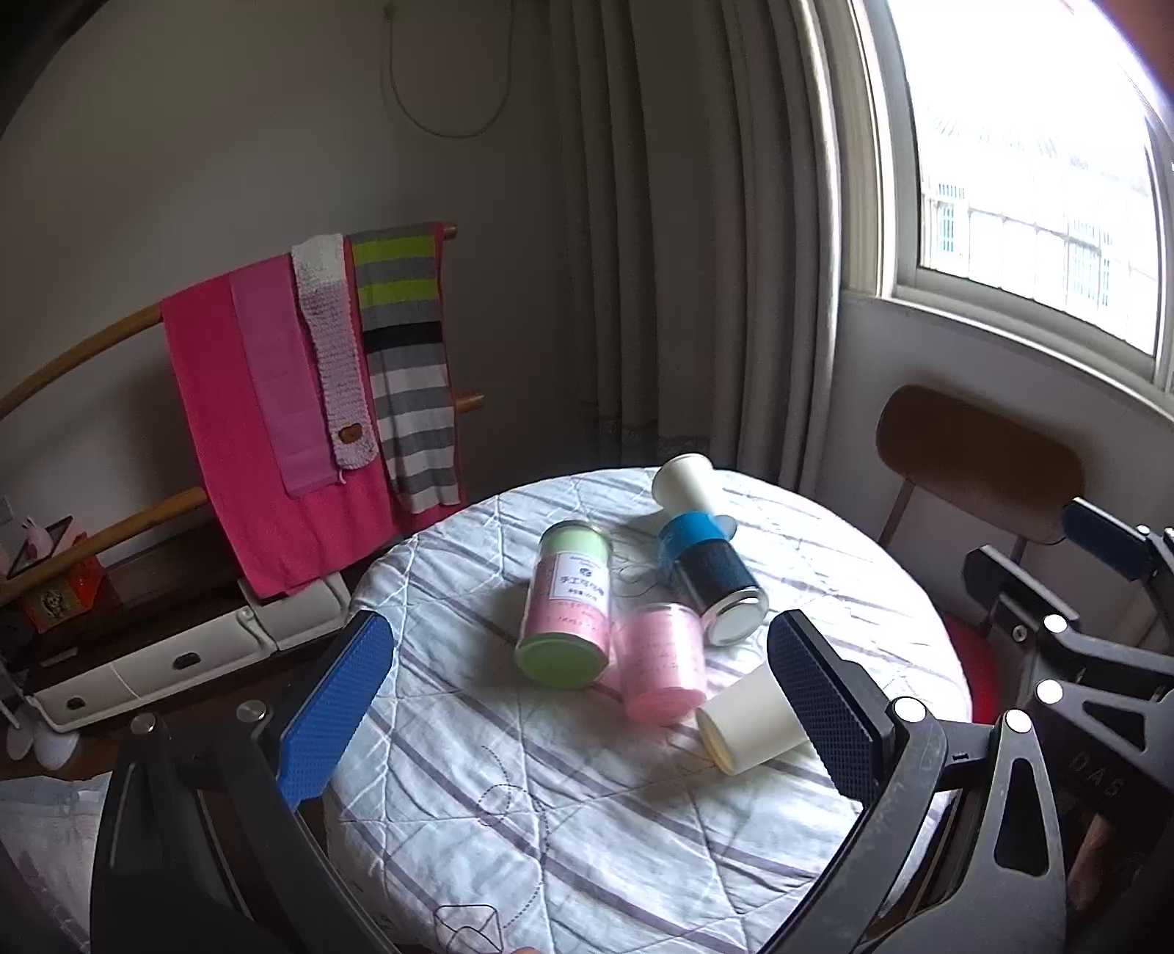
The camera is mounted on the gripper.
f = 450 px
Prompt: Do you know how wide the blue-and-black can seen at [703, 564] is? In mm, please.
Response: 57 mm

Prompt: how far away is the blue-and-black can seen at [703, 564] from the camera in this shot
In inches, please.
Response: 13.5 in

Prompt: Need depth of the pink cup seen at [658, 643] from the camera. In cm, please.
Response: 27.7 cm

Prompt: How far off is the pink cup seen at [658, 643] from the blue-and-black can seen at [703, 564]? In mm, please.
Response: 90 mm

